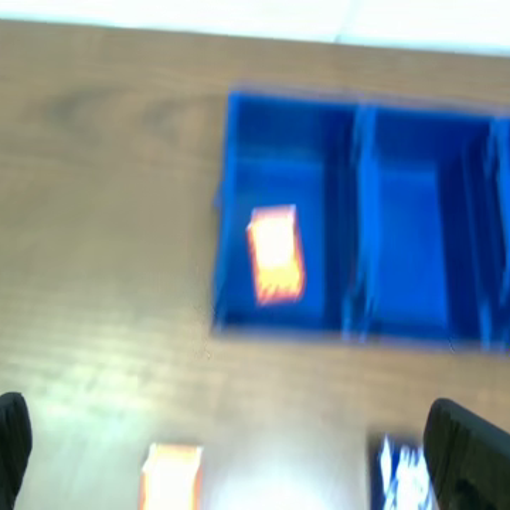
[request] If a printed copy of the photo were rotated by 180 degrees twice, where would the tray at (427,329) be, left or right?
[reply] Right
[request] For the part of the tray at (427,329) to be deleted by the crop, which half of the frame should be trimmed off, left or right?
[reply] Right
